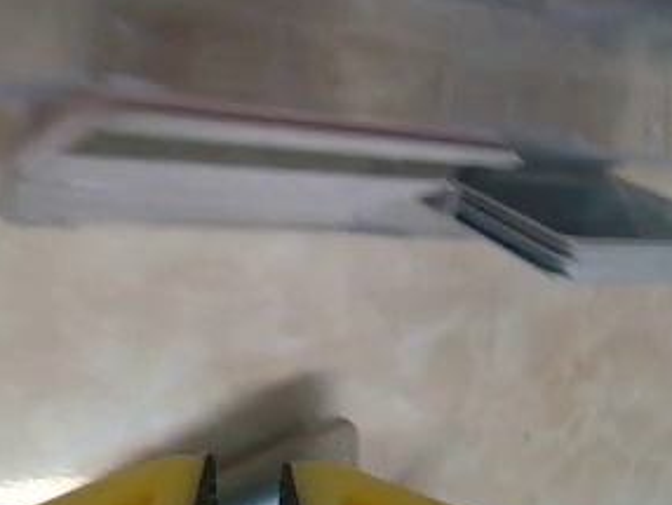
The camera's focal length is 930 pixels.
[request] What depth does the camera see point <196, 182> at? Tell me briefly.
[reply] Somewhere near 16cm.
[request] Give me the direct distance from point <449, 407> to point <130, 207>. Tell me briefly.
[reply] About 12cm, straight-line.
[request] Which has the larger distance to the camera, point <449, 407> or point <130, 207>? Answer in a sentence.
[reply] Point <449, 407> sits farther back.
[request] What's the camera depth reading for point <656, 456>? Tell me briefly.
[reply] About 35cm.
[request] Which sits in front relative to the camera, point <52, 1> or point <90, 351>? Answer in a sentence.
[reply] Pretty sure it's point <52, 1>.
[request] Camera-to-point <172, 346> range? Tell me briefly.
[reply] About 20cm.
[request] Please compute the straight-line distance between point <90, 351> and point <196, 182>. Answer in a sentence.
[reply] It comes to 5cm.
